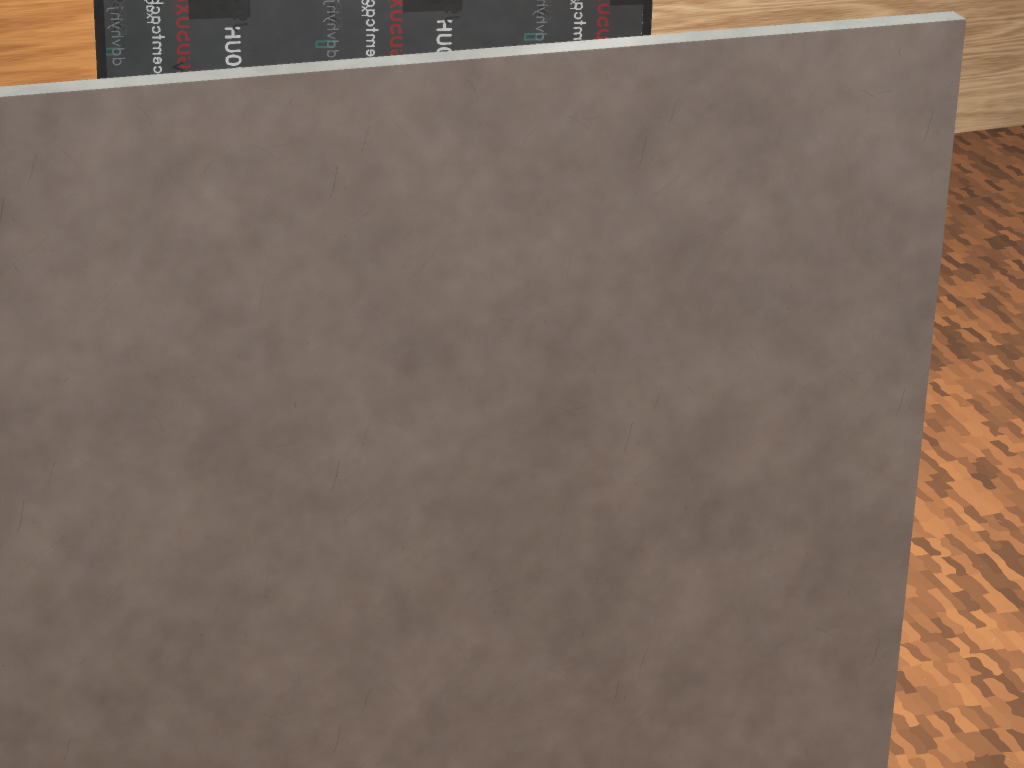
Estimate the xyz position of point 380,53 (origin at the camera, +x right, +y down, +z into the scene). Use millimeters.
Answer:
(-124, -312, 2378)

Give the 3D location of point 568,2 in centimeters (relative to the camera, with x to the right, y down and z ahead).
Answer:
(5.4, -36.2, 239.1)

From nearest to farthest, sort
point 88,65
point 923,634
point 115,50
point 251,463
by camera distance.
point 251,463, point 115,50, point 923,634, point 88,65

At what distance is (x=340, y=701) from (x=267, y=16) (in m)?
0.751

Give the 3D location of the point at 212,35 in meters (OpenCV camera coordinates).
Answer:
(-0.278, -0.324, 2.339)

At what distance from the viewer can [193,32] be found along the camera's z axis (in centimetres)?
233.5

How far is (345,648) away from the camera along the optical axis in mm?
1855

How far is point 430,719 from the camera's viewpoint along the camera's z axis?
1.906 m

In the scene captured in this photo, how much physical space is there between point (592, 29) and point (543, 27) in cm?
4.8

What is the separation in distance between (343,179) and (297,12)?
0.687 metres

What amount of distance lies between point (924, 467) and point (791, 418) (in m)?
2.508

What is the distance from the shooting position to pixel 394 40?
2.375 m

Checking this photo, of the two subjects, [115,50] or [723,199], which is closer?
[723,199]

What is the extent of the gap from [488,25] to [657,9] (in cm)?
314.7

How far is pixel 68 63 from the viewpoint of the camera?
171.76 inches

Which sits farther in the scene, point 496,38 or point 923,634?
point 923,634

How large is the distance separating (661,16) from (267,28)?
3226 mm

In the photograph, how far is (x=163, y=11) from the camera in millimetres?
2321

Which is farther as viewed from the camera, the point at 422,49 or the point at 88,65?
the point at 88,65

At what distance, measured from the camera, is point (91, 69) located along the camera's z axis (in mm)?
4383

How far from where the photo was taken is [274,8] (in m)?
2.340

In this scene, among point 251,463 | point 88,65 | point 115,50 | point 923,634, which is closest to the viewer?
point 251,463

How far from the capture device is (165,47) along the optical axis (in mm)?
2336
